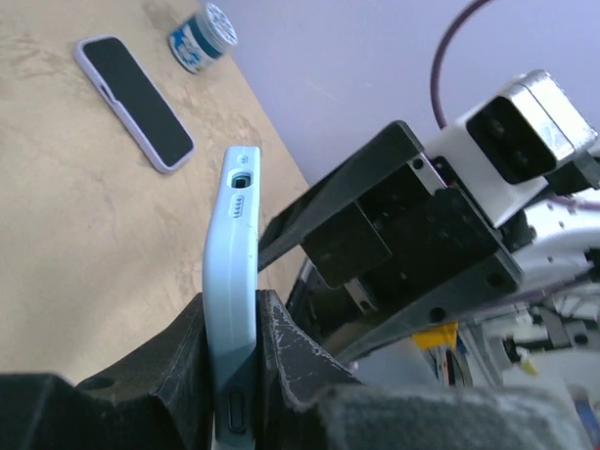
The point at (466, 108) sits 0.695 m from the camera.
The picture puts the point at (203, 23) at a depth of 0.523 m.
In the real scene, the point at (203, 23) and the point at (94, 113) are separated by 0.218 m, point to point.
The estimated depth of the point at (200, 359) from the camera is 0.090 m.
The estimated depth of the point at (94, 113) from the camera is 0.381 m.
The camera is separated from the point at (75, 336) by 0.286 m.
